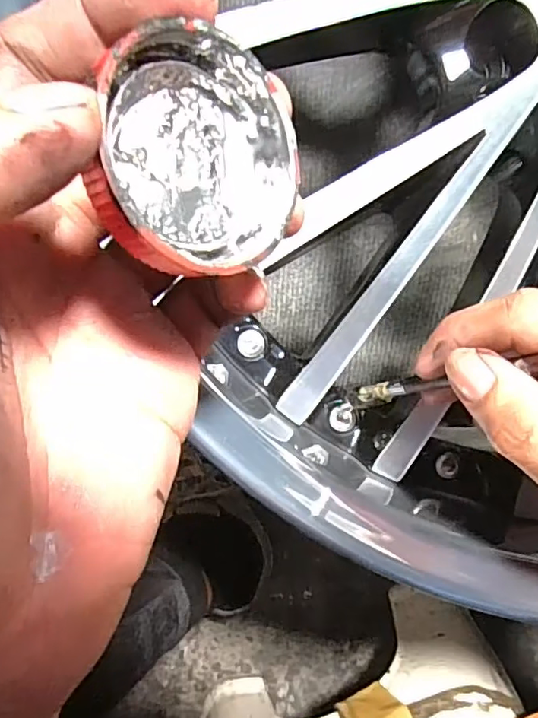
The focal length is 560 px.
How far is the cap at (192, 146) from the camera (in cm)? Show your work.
Opposite edges: (193, 19), (193, 277)
Actual size ≈ 5.0 cm
Apparent size = 277 - 19 = 258 px
Distance = focal length × actual size / apparent size = 560 × 5.0 / 258 = 10.9 cm
